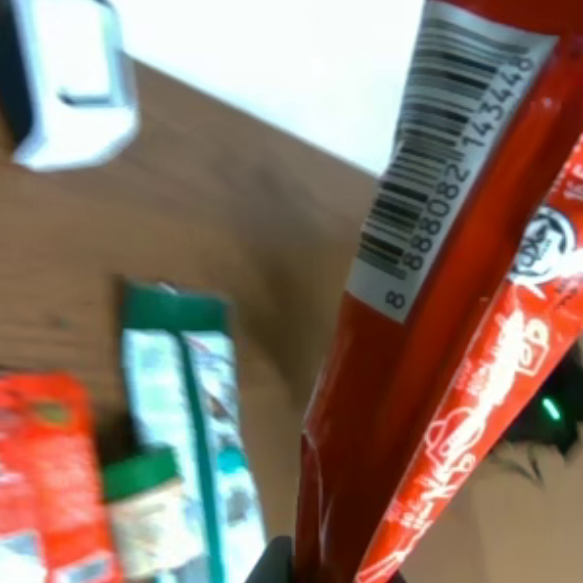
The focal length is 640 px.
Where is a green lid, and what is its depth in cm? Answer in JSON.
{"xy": [135, 474], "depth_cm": 45.7}
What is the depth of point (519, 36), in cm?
6.4
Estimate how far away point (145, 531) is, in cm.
45.2
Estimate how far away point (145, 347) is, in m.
0.548
